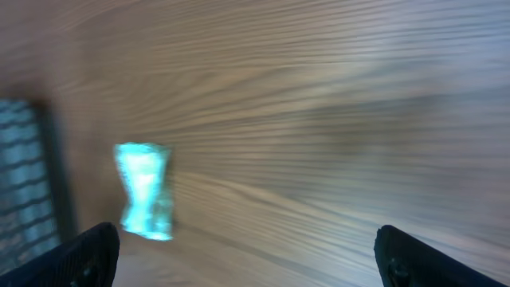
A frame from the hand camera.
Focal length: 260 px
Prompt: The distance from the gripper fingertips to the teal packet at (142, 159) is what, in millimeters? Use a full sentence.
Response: The teal packet at (142, 159) lies roughly 277 mm from the fingertips.

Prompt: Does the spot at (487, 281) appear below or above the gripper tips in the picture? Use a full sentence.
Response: In the picture, the spot at (487, 281) is below the gripper tips.

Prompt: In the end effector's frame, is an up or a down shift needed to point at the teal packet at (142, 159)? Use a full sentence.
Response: In the tool frame, pointing straight at the teal packet at (142, 159) requires the gripper to move down.

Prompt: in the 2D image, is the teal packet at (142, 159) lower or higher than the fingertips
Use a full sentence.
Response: The teal packet at (142, 159) is higher in the 2D image.

